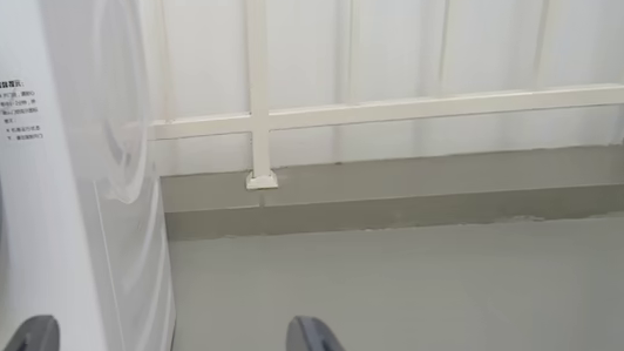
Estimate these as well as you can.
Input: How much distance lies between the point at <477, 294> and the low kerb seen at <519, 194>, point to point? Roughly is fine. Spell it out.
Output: one foot
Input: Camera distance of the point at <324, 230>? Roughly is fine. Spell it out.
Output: four feet
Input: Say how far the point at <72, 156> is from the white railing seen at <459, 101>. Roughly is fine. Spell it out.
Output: three feet
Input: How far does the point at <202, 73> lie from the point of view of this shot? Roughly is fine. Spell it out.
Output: four feet
